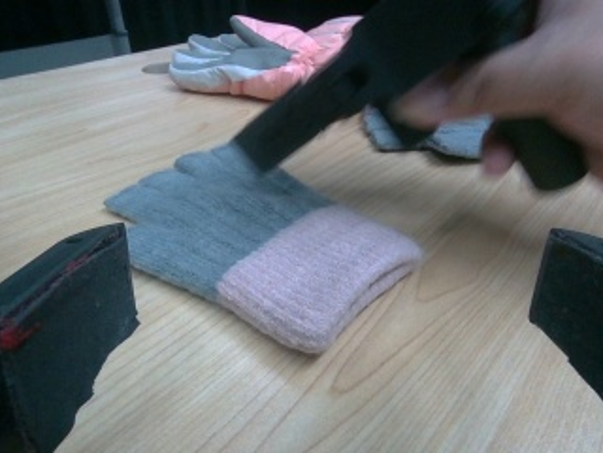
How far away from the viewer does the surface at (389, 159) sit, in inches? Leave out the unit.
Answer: 11.3
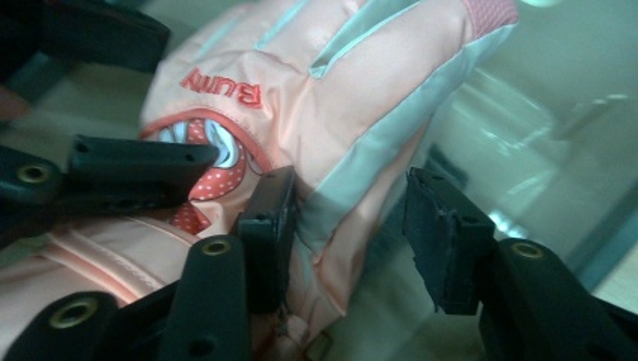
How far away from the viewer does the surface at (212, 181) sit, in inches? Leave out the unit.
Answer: 3.9
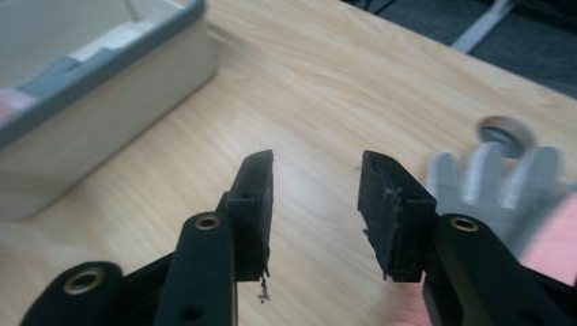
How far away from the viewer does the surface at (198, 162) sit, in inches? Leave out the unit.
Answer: 10.8
